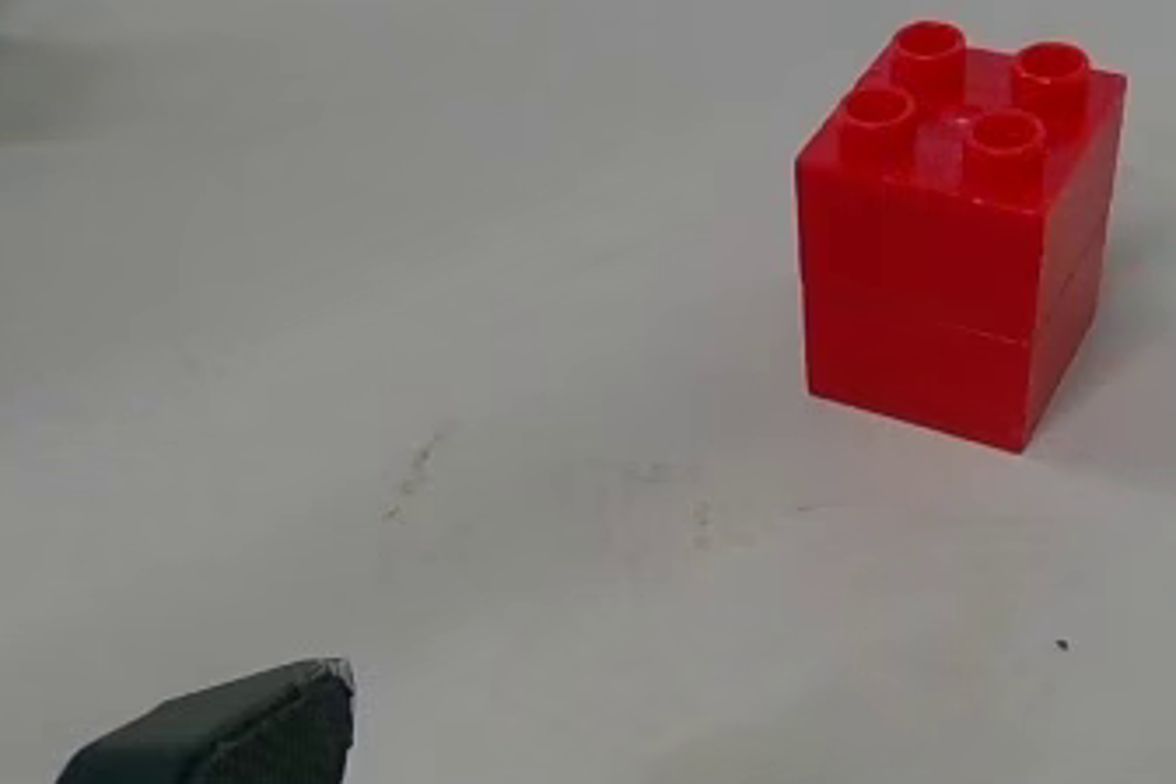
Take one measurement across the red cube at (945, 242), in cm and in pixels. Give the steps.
Real span ≈ 4.5 cm
Endpoints: (915, 422), (979, 50)
Span in pixels = √((979 - 915)² + (422 - 50)²) = 377 px
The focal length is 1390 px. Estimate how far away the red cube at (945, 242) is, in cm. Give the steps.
Distance from the camera = focal length · real span / span in pixels = 1390 · 4.5 / 377 = 16.6 cm
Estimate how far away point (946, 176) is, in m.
0.15
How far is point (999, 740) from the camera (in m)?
0.14
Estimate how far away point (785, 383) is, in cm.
18.3
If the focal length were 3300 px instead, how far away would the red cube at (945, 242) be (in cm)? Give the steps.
Distance from the camera = focal length · real span / span in pixels = 3300 · 4.5 / 377 = 39.4 cm
